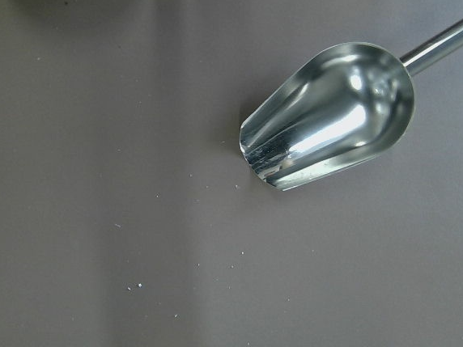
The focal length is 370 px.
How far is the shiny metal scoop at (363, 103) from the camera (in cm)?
30.6
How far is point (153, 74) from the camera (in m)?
0.349
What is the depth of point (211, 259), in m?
0.351
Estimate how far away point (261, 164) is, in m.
0.336
